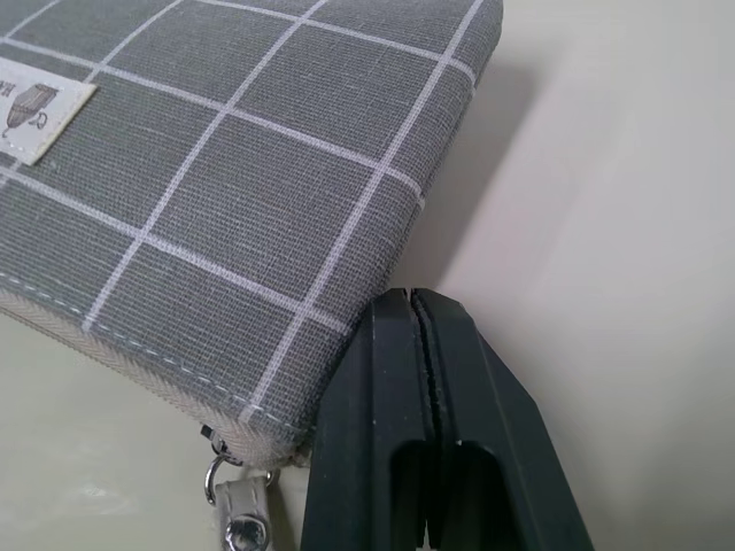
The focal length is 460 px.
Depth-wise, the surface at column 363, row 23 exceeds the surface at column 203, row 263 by 29 millimetres.
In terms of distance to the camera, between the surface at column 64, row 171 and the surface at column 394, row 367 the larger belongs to the surface at column 64, row 171.
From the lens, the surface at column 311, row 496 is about 54 millimetres away.
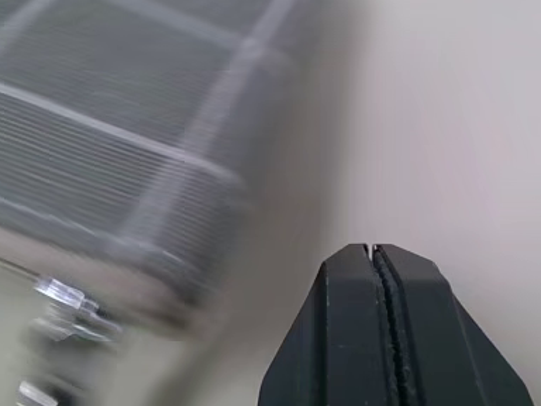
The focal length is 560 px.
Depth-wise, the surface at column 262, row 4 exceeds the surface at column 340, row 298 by 80 millimetres.
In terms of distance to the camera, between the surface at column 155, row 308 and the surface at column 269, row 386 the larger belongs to the surface at column 155, row 308.
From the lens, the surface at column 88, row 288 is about 94 millimetres away.
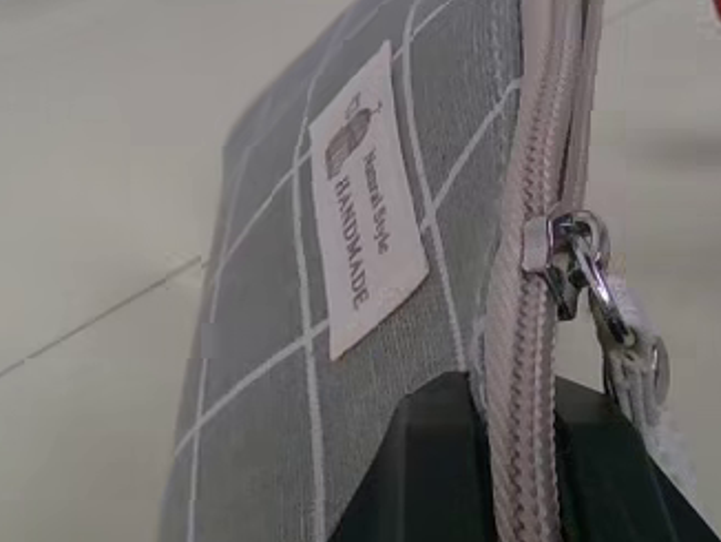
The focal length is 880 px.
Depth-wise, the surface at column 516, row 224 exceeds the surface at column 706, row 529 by 25 millimetres.
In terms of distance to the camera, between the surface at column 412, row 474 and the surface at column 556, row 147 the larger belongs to the surface at column 556, row 147.
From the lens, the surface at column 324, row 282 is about 146 millimetres away.
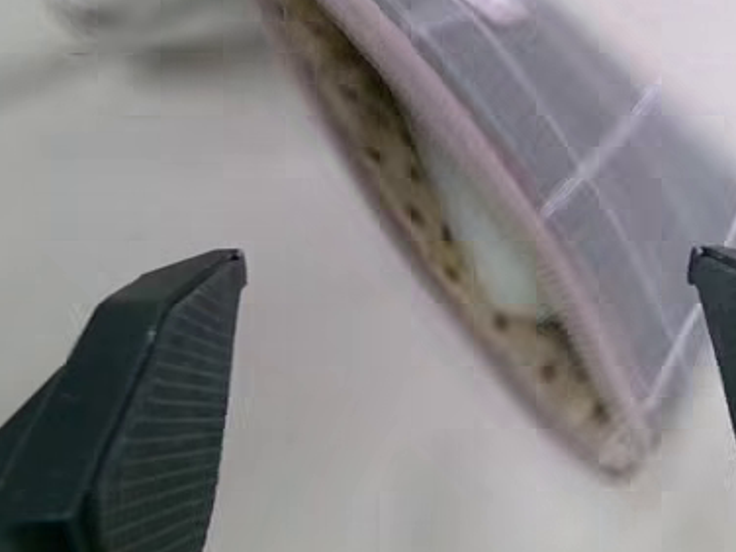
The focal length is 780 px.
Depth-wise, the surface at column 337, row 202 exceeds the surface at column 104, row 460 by 135 millimetres.
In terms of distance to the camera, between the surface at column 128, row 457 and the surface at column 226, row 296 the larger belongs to the surface at column 226, row 296.
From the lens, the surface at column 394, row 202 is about 196 millimetres away.
